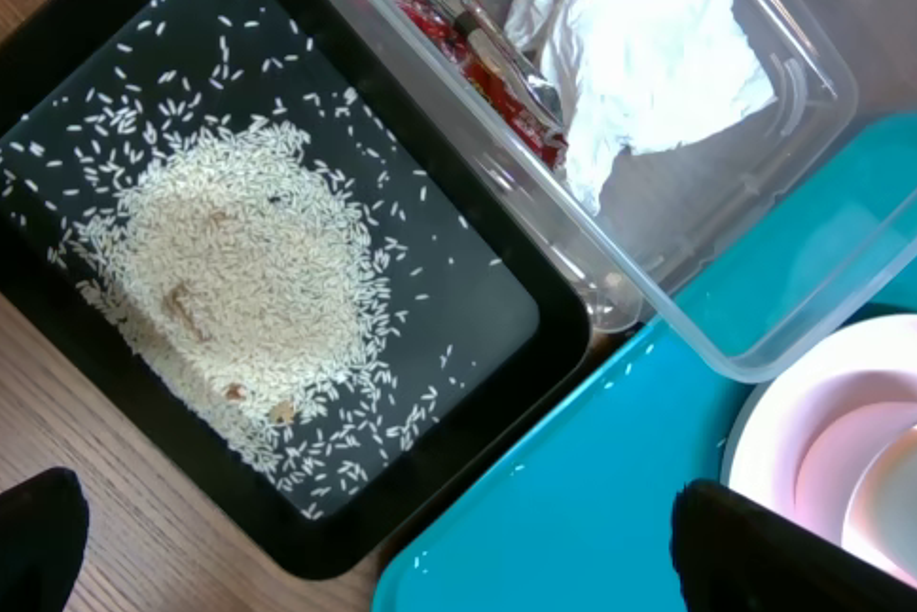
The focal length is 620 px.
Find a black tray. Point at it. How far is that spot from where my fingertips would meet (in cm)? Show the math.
Where the fingertips would meet: pixel (377, 504), depth ≈ 9.5 cm
Black tray: pixel (21, 78), depth ≈ 27.6 cm
Forward = object depth − fingertip depth = 27.6 − 9.5 = 18.1 cm
Right of the fingertips ≈ -16.3 cm
Down from the fingertips ≈ -12.8 cm
Distance = √(forward² + right² + down²) = √(18.1² + (-16.3)² + (-12.8)²) = 27.5 cm
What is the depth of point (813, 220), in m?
0.334
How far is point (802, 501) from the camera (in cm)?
32.6
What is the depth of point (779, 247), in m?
0.334
